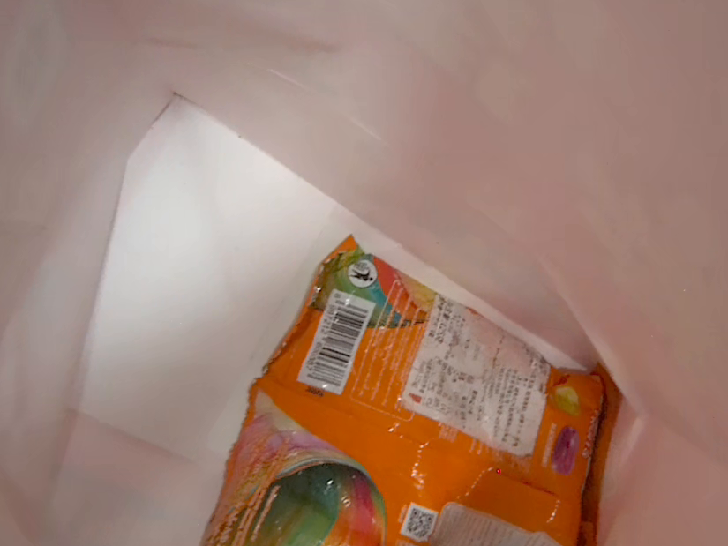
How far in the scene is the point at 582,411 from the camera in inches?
9.04

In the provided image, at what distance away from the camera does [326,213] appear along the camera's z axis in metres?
0.248

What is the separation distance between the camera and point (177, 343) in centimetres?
25.3

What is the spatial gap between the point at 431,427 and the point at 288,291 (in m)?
0.077

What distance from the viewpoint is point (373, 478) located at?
216 mm

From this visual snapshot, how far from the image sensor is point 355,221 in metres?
0.253

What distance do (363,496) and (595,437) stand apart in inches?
3.82

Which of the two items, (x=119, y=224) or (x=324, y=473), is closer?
(x=324, y=473)

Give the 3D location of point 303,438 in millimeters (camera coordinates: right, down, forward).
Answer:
(-20, 56, 222)

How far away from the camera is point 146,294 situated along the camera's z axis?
0.816ft

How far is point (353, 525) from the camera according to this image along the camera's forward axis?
0.211 m

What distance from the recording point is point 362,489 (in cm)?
21.5

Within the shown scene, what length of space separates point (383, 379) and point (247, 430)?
0.174 feet

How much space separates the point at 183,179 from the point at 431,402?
11.9cm

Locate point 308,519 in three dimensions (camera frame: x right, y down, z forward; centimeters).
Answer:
(-1.8, 8.1, 21.2)

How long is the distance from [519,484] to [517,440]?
0.052ft

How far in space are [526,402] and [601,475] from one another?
0.148 feet

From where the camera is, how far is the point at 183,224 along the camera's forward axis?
0.808 feet

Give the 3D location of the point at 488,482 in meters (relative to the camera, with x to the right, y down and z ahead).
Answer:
(0.048, 0.075, 0.218)
